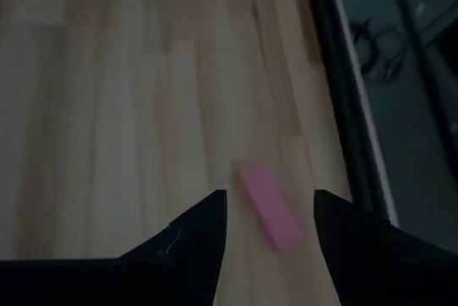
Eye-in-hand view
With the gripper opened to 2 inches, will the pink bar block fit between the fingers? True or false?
True
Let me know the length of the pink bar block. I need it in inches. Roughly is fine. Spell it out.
Three inches
